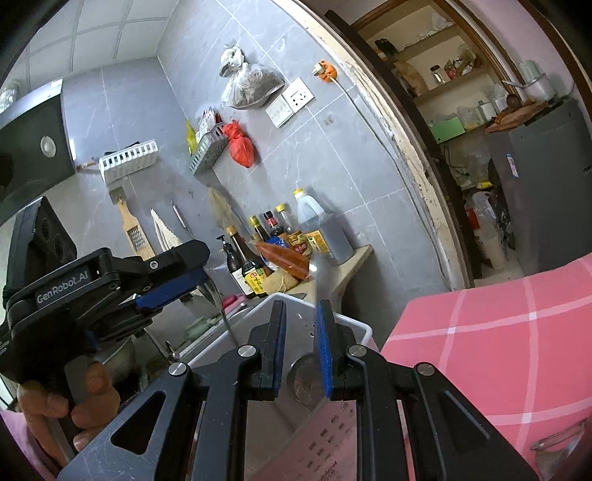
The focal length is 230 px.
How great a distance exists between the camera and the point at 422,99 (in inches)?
51.10

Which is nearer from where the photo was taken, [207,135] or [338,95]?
[338,95]

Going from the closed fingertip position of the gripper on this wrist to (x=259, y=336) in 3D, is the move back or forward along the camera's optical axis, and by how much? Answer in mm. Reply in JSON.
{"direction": "back", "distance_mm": 36}

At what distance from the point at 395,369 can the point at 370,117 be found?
1.926ft

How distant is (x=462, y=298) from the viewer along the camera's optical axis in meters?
0.243

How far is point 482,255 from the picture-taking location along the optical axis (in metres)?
1.137

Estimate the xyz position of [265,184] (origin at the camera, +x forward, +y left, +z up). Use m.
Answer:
(0.831, 0.120, 0.244)

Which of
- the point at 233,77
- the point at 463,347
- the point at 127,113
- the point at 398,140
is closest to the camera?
the point at 463,347

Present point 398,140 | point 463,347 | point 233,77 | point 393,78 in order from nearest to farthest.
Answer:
point 463,347
point 398,140
point 233,77
point 393,78

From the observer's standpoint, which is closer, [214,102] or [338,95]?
[338,95]

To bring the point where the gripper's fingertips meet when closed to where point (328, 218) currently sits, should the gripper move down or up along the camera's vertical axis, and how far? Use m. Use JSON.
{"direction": "up", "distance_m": 0.125}

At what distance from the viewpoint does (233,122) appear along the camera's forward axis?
2.445 ft

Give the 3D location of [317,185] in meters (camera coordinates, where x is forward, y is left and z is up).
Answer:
(0.692, -0.062, 0.201)

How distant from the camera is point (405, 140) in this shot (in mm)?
480

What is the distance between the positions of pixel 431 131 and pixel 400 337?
5.198 ft

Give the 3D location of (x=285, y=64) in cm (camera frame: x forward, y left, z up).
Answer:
(52.6, 3.5, 56.6)

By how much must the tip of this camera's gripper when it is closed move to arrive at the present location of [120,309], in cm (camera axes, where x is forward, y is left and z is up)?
(0.5, 14.0, -1.1)

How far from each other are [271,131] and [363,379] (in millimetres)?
776

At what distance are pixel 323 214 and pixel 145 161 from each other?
74.0 cm

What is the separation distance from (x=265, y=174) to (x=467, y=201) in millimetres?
1265

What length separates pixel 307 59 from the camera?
0.485m

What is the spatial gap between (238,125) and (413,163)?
0.604 metres

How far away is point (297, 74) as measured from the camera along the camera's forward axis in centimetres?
52.8

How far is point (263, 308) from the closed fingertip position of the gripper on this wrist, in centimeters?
4.5

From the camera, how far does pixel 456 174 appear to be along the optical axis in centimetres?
139.6

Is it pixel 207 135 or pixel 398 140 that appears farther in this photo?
pixel 207 135

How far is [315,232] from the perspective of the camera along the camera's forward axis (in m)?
0.653
